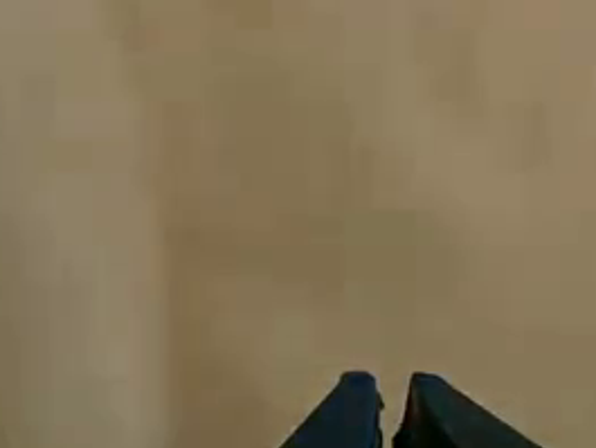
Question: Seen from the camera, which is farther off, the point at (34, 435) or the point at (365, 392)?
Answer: the point at (34, 435)

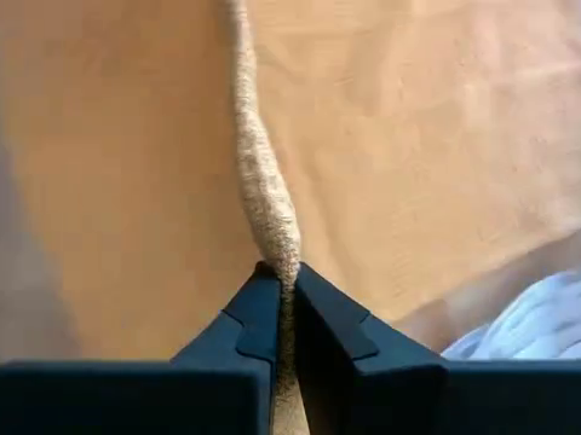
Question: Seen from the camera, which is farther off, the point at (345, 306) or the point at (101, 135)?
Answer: the point at (101, 135)

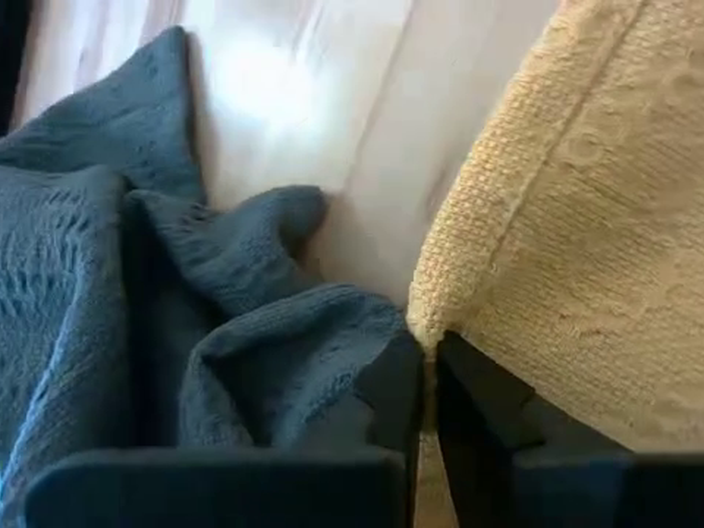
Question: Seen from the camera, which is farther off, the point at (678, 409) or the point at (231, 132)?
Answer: the point at (231, 132)

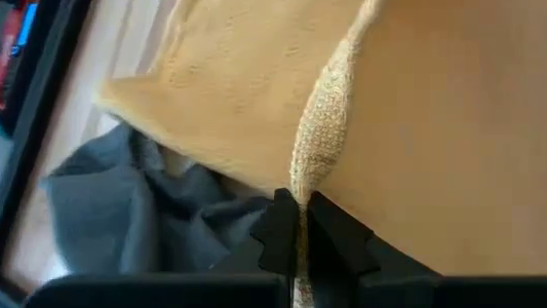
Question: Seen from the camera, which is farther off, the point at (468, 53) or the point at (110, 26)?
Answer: the point at (110, 26)

